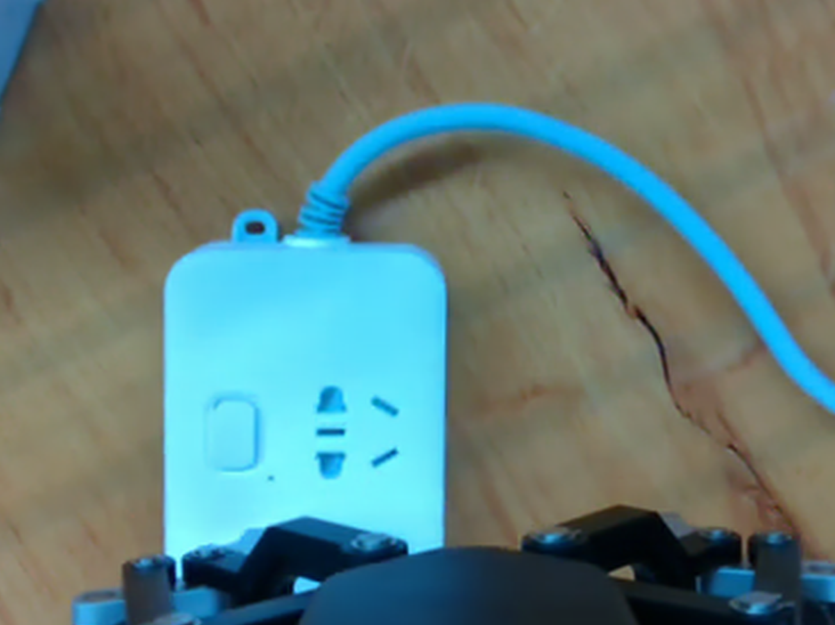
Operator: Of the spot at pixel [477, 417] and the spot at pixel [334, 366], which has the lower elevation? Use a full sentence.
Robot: Of the spot at pixel [477, 417] and the spot at pixel [334, 366], the spot at pixel [477, 417] is lower.
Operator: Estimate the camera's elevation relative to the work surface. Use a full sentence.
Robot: The camera is 30.0cm above the work surface.
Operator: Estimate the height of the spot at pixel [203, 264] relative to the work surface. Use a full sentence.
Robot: The spot at pixel [203, 264] is 2.9cm above the work surface.
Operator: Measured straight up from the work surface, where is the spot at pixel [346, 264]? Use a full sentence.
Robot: Relative to the work surface, the height of the spot at pixel [346, 264] is 2.9cm.
